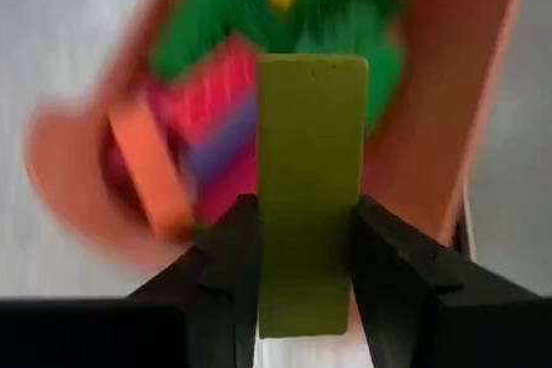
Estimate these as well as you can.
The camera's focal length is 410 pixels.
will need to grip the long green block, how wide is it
0.023 m
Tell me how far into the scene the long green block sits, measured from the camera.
0.092 m
